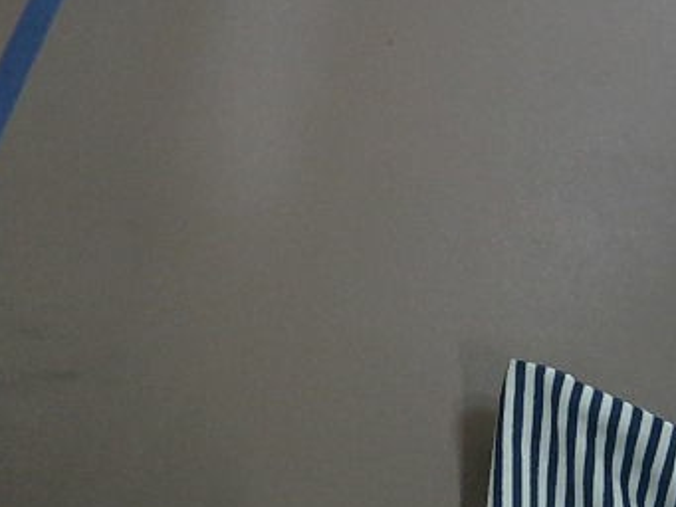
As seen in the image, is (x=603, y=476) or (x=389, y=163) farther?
(x=389, y=163)

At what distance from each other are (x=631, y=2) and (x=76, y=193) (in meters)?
0.26

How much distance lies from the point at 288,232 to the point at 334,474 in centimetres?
8.5

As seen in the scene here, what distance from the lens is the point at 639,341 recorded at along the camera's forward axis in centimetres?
32.8

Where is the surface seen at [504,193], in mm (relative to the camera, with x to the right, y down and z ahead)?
(63, -23, 346)

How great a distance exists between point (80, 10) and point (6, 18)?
2.4 centimetres

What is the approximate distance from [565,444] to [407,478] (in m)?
0.06

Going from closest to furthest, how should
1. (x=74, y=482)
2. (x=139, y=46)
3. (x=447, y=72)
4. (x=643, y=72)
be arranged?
(x=74, y=482)
(x=139, y=46)
(x=447, y=72)
(x=643, y=72)

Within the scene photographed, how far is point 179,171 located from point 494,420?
0.13 meters

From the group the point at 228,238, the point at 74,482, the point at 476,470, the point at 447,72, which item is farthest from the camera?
the point at 447,72

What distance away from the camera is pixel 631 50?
40.2cm

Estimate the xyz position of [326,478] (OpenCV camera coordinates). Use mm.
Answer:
(-4, 68, 276)

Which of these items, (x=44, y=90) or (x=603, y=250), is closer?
(x=44, y=90)

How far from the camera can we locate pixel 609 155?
1.209 feet

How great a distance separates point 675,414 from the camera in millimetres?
316

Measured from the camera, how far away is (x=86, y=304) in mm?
286

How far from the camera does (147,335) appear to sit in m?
0.29

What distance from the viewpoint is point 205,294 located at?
297 mm

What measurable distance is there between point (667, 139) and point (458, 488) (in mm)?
185

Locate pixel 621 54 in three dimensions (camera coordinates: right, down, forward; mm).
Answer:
(124, -87, 399)

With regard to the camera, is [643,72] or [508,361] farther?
[643,72]

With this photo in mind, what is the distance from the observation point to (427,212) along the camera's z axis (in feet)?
1.09

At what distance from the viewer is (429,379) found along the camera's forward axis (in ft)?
0.99
